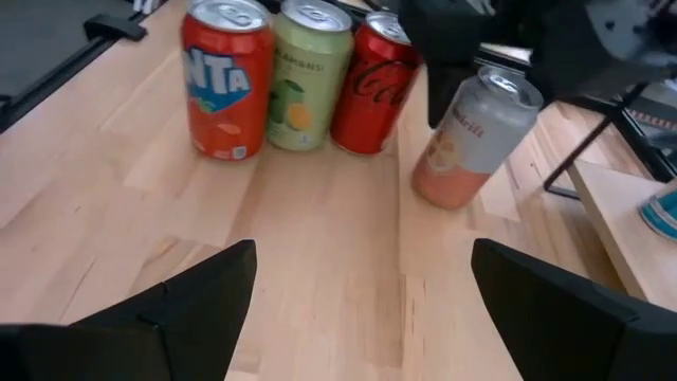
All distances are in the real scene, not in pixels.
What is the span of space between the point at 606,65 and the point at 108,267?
1.086 ft

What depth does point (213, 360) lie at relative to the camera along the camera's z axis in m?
0.078

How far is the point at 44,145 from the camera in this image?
27.4 cm

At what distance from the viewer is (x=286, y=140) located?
32.3cm

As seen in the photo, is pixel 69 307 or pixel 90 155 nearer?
pixel 69 307

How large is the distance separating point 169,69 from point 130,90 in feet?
0.177

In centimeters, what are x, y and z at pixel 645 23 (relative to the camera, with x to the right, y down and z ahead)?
(17.6, -9.6, 19.3)

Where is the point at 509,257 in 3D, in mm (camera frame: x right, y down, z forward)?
(45, 17, 88)

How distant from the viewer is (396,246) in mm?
295

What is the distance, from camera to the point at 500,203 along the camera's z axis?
0.366 m

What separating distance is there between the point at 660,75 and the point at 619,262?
169 mm

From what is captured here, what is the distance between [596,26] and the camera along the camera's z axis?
193mm

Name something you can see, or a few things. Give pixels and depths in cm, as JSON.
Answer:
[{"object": "pink lemonade can", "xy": [464, 143], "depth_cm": 28.3}]

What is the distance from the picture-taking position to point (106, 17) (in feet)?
1.300

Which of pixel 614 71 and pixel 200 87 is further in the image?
pixel 200 87

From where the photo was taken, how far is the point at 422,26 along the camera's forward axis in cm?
22.1

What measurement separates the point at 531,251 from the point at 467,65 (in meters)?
0.200

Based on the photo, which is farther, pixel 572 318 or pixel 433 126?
pixel 433 126
